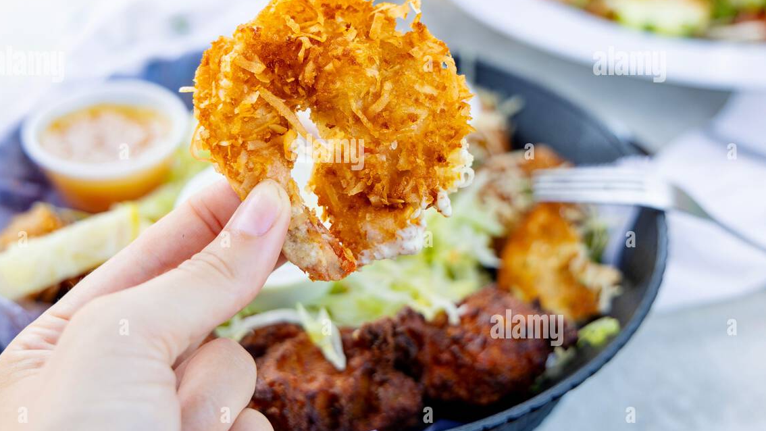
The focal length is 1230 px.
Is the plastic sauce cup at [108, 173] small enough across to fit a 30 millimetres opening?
no
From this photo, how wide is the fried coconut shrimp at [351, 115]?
approximately 73 millimetres
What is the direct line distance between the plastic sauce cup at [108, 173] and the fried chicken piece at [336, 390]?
approximately 148 millimetres
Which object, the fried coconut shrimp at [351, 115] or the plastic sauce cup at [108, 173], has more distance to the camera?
the plastic sauce cup
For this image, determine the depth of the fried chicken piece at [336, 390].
approximately 401 millimetres
